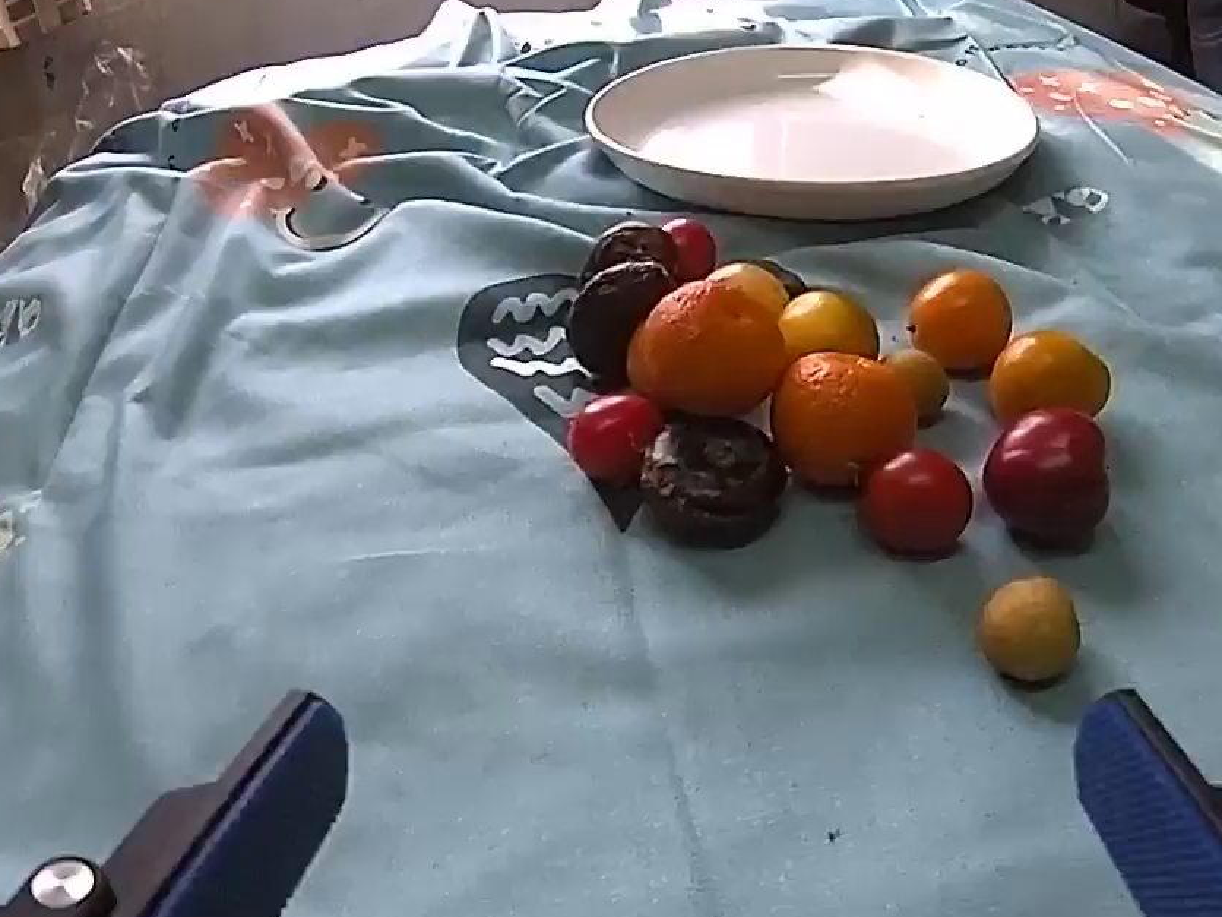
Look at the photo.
object width one of the fruits - 5 cm
